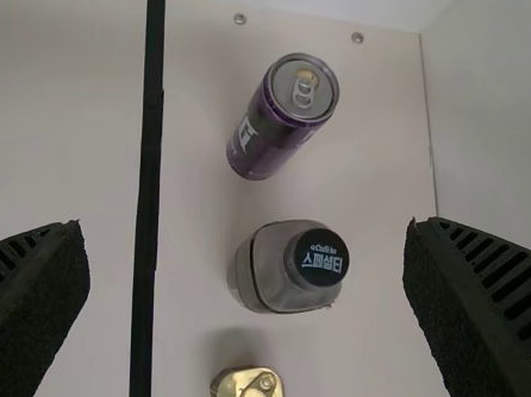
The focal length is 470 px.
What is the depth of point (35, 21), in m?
0.443
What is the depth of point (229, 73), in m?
0.489
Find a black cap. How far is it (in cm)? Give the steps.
Pixel: (319, 256)
Edges: (320, 228), (320, 285)
Size in pixels = 285 - 228 = 57 px
True size ≈ 3.6 cm
Depth = focal length × true size / size in pixels = 470 × 3.6 / 57 = 29.7 cm
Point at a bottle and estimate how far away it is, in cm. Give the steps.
Pixel: (287, 269)
Edges: (288, 221), (288, 313)
Size in pixels = 313 - 221 = 92 px
True size ≈ 6.4 cm
Depth = focal length × true size / size in pixels = 470 × 6.4 / 92 = 32.7 cm
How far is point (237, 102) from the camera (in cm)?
48.4
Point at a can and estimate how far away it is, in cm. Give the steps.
Pixel: (295, 96)
Edges: (256, 93), (304, 141)
Size in pixels = √((304 - 256)² + (141 - 93)²) = 68 px
True size ≈ 5.1 cm
Depth = focal length × true size / size in pixels = 470 × 5.1 / 68 = 35.2 cm
